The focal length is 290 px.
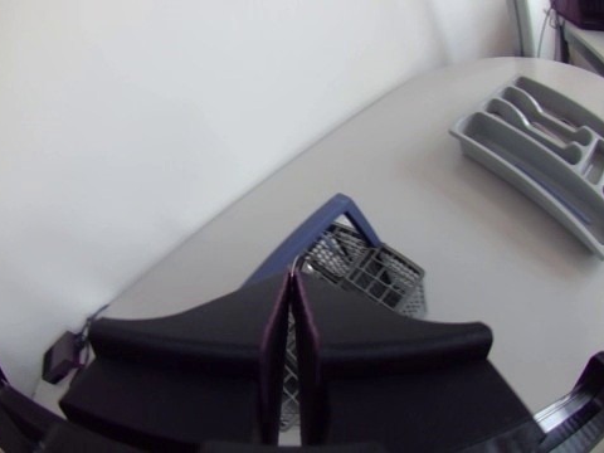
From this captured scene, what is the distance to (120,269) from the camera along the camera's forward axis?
0.679 meters

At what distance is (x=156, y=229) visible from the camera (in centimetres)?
66.3

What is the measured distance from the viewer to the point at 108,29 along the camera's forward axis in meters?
0.357

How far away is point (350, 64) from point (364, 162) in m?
0.273

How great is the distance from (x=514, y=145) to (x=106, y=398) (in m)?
0.569

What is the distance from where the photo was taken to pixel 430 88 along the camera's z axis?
0.631 metres

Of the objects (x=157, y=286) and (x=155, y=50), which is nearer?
(x=155, y=50)

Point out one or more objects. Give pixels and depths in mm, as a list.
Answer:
- basket (369, 272): 297 mm

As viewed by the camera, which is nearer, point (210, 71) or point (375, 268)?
point (375, 268)

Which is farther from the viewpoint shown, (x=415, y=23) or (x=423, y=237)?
(x=415, y=23)

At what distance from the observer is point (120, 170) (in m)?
0.538

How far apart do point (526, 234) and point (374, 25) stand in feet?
1.969

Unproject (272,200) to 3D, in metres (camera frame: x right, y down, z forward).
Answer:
(-0.066, -0.058, 0.638)

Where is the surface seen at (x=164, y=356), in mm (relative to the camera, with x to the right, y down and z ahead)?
(-22, 22, 40)

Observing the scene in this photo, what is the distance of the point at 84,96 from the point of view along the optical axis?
1.344 ft

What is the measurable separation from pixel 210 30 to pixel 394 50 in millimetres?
487

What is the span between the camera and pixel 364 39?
1.950 feet

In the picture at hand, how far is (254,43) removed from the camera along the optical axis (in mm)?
509
